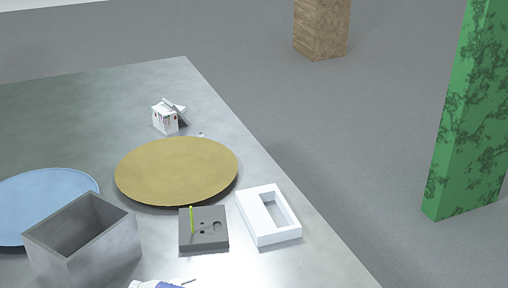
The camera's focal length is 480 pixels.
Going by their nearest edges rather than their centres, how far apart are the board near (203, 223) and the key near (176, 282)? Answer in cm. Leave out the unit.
6
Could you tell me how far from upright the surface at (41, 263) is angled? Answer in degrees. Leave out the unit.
0
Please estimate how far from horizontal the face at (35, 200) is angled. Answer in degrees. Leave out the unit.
0
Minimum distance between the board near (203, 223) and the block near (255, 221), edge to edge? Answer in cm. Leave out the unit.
3
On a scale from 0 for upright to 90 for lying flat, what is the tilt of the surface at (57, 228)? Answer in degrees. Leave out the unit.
0
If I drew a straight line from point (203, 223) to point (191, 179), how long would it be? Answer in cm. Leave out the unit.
16
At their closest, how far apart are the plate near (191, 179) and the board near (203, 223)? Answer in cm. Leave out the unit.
1
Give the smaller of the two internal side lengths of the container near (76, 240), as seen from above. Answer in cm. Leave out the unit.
10
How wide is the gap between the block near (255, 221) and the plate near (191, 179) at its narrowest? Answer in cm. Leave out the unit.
3
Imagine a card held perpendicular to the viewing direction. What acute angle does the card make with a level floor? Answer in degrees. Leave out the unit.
58
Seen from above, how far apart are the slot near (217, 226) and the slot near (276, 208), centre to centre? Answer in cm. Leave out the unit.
12
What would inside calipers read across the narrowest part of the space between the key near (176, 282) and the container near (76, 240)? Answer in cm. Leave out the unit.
8
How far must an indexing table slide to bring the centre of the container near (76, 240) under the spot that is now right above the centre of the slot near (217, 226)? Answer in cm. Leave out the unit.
22
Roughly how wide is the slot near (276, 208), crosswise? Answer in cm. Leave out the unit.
4
